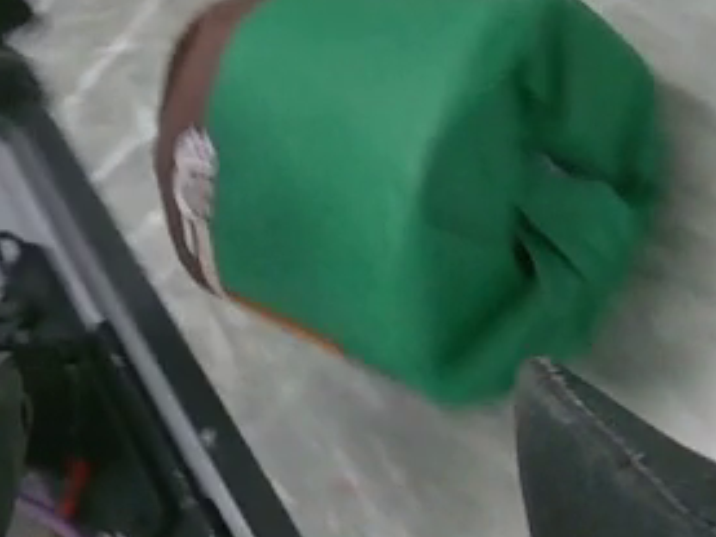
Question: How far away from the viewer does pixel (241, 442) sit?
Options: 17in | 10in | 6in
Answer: 17in

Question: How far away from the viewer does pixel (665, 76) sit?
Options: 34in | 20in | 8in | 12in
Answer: 12in

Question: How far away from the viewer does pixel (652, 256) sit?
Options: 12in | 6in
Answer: 12in

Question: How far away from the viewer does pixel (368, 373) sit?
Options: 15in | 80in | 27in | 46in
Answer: 15in

